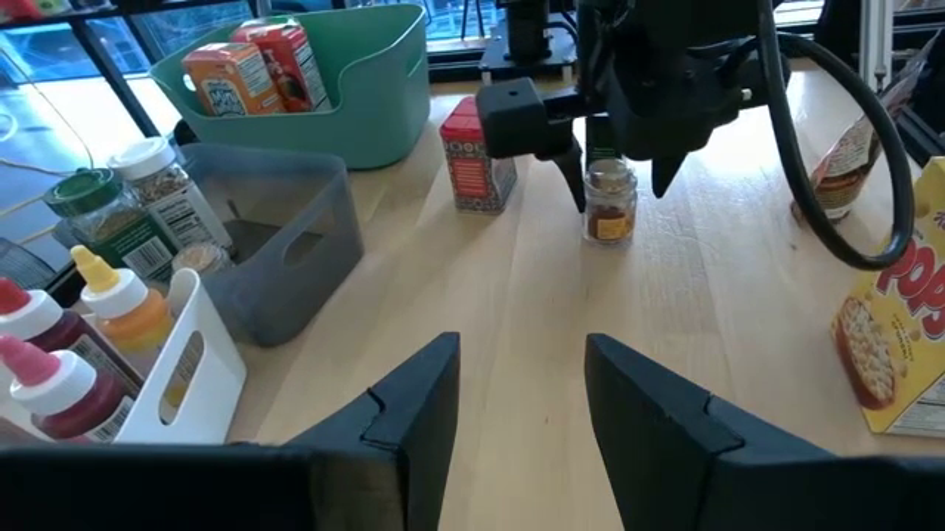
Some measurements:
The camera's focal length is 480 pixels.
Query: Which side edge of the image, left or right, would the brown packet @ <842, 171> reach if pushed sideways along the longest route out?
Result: left
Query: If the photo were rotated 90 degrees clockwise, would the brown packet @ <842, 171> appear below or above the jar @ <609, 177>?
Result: below
